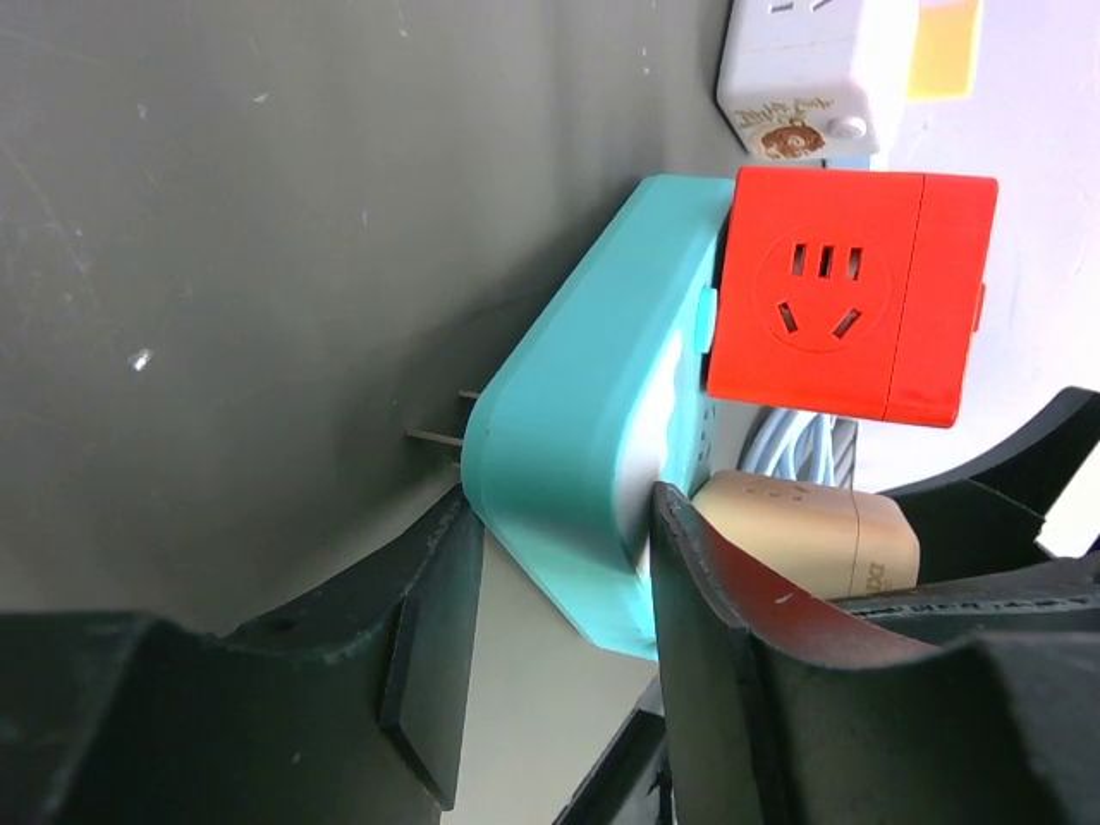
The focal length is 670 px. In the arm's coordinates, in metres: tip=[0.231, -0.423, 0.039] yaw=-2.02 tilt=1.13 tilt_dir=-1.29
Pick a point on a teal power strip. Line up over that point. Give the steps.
Teal power strip: at (597, 411)
Where the gripper would land: (469, 479)
Gap right in the picture ≈ -0.013 m (measured in the arm's xy plane; from this camera angle, the point appears right of the landing spot)
Gap up in the picture ≈ 0.024 m
Picture right, in the arm's axes = (cos(yaw), sin(yaw)) = (cos(-2.02), sin(-2.02)) = (-0.434, -0.901)
Picture up, in the arm's axes = (-sin(yaw), cos(yaw)) = (0.901, -0.434)
Move = gap right × picture right + gap up × picture up = -0.013 × (-0.434, -0.901) + 0.024 × (0.901, -0.434) = (0.027, 0.001) m
Goal = tip + move = (0.231, -0.423) + (0.027, 0.001) = (0.258, -0.422) m
Distance to move = √(0.027² + 0.001²) = 0.027 m
Lined up already (within 0.02 m)? 0.027 ≥ 0.02, so no
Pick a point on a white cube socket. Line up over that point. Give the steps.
White cube socket: at (815, 69)
Where the gripper would land: (469, 479)
Gap right in the picture ≈ 0.131 m
Gap up in the picture ≈ 0.114 m
Picture right, in the arm's axes = (cos(yaw), sin(yaw)) = (cos(-2.02), sin(-2.02)) = (-0.434, -0.901)
Picture up, in the arm's axes = (-sin(yaw), cos(yaw)) = (0.901, -0.434)
Move = gap right × picture right + gap up × picture up = 0.131 × (-0.434, -0.901) + 0.114 × (0.901, -0.434) = (0.046, -0.168) m
Goal = tip + move = (0.231, -0.423) + (0.046, -0.168) = (0.277, -0.591) m
Distance to move = √(0.046² + (-0.168)²) = 0.174 m
Lined up already (within 0.02 m)? 0.174 ≥ 0.02, so no
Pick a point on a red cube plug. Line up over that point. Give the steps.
Red cube plug: at (849, 291)
Where the gripper would land: (469, 479)
Gap right in the picture ≈ 0.048 m
Gap up in the picture ≈ 0.044 m
Picture right, in the arm's axes = (cos(yaw), sin(yaw)) = (cos(-2.02), sin(-2.02)) = (-0.434, -0.901)
Picture up, in the arm's axes = (-sin(yaw), cos(yaw)) = (0.901, -0.434)
Move = gap right × picture right + gap up × picture up = 0.048 × (-0.434, -0.901) + 0.044 × (0.901, -0.434) = (0.019, -0.062) m
Goal = tip + move = (0.231, -0.423) + (0.019, -0.062) = (0.250, -0.485) m
Distance to move = √(0.019² + (-0.062)²) = 0.065 m
Lined up already (within 0.02 m)? 0.065 ≥ 0.02, so no
